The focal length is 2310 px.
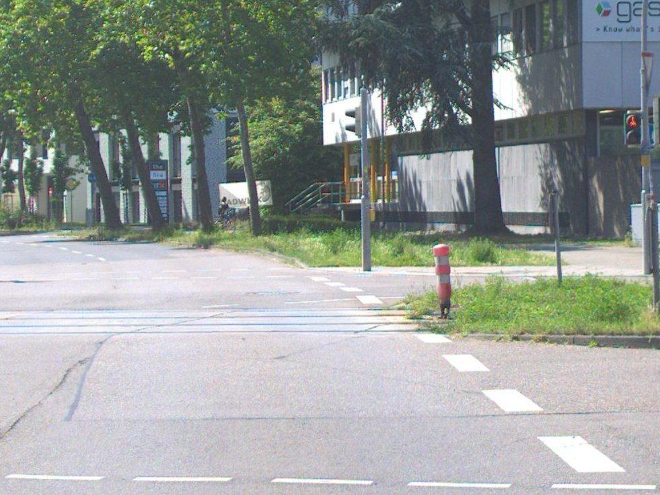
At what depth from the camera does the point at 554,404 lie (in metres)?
15.5

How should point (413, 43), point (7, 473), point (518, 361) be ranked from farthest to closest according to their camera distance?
point (413, 43) > point (518, 361) > point (7, 473)

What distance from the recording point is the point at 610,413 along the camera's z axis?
1498 centimetres

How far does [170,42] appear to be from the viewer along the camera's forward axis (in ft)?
230

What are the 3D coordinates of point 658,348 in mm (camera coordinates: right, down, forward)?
(2828, 856, 19803)

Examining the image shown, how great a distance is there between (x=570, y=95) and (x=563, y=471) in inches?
2294

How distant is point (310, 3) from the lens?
2640 inches

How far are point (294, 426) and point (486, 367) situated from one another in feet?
13.8

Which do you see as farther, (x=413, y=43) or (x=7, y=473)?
(x=413, y=43)

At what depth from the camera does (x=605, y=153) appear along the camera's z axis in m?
68.1

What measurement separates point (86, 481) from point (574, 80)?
58732mm

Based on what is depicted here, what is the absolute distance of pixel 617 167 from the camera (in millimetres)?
67165

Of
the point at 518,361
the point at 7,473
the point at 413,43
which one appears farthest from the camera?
the point at 413,43

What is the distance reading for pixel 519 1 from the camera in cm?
7538

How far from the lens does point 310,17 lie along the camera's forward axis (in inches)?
2828

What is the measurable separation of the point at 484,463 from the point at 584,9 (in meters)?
56.5

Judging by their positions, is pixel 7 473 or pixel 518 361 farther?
pixel 518 361

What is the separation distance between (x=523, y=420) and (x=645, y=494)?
3430mm

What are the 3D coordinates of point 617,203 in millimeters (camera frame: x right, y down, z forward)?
(8393, -1270, 67125)

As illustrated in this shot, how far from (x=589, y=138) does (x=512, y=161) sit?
2.62 m

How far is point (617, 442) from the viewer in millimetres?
13231

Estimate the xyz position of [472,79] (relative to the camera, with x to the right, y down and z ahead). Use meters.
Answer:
(4.03, -4.71, 65.12)
